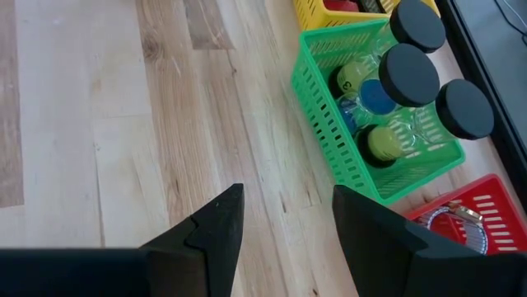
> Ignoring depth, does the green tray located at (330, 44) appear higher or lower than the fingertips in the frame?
higher
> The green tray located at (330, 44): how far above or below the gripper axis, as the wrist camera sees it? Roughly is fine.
up 0.06 meters
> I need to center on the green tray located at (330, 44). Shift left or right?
right
